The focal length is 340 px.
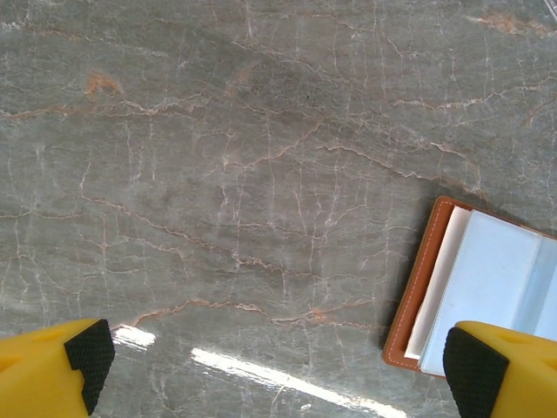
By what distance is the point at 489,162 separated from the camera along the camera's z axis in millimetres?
210

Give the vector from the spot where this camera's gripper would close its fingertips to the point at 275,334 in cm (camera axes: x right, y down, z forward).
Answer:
(-0.1, 3.9, 10.9)

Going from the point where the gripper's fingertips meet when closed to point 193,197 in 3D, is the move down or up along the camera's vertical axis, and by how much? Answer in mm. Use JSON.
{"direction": "up", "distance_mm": 42}

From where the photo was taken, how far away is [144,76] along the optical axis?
0.622ft

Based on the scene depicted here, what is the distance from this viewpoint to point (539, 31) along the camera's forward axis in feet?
0.687

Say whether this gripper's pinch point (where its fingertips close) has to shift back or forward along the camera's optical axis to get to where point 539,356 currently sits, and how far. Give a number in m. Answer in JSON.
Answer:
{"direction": "back", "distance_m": 0.024}

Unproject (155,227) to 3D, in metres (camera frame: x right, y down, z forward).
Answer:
(-0.067, 0.010, 0.194)

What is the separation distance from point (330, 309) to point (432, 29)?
0.586ft

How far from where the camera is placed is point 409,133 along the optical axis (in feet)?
0.672

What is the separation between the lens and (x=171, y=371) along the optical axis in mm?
198

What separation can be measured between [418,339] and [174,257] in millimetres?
149

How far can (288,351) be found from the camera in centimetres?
20.4

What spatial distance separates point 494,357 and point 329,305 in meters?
0.134

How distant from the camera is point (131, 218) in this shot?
0.192 metres

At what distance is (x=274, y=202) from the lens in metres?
0.199

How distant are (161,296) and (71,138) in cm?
10.1

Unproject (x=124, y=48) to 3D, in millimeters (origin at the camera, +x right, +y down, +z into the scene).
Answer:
(-83, -89, 188)

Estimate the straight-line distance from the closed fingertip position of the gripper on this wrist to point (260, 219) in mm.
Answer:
110

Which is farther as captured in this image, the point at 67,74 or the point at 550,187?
the point at 550,187

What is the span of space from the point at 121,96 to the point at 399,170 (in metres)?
0.166

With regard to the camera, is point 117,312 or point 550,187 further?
point 550,187

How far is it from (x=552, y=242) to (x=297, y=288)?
0.159 meters

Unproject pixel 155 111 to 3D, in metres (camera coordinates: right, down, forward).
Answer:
(-0.067, -0.055, 0.191)

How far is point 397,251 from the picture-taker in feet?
0.680
